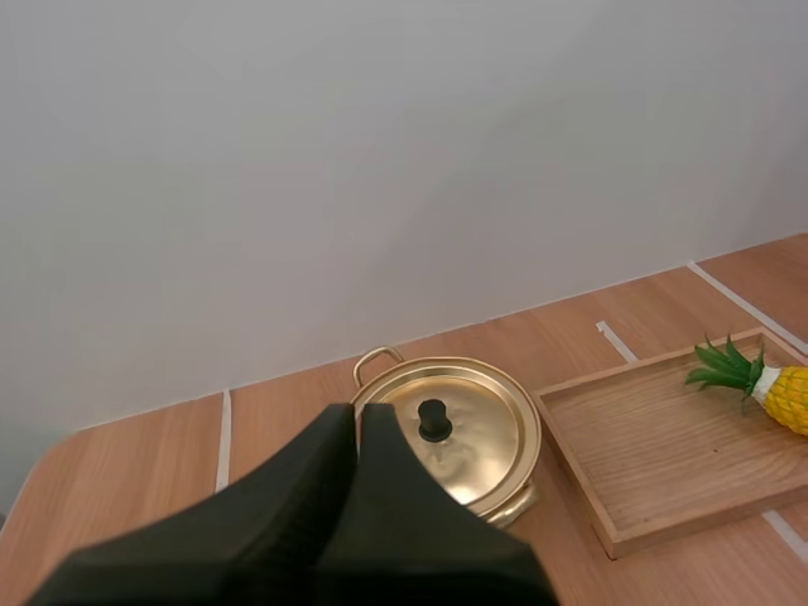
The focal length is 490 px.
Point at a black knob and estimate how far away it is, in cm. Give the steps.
Position in the image: (433, 418)
Opposite edges: (435, 399), (435, 442)
Size in the image = 442 - 399 = 43 px
Physical size ≈ 3.4 cm
Distance from the camera = focal length * physical size / size in the image = 490 * 3.4 / 43 = 38.7 cm
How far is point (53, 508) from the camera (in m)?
0.49
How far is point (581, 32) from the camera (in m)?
0.44
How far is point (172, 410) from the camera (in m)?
0.58
